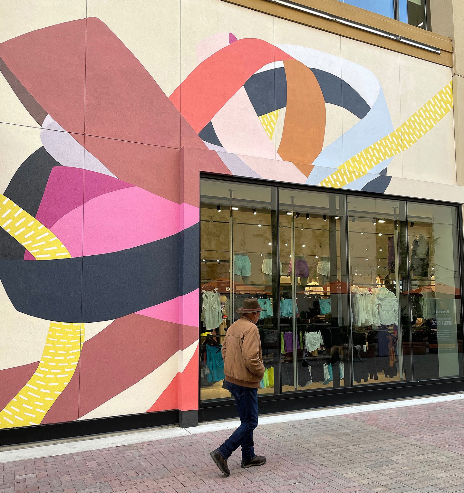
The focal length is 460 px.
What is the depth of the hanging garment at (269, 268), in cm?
794.5
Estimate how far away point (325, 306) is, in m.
8.55
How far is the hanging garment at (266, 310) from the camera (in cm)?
788.3
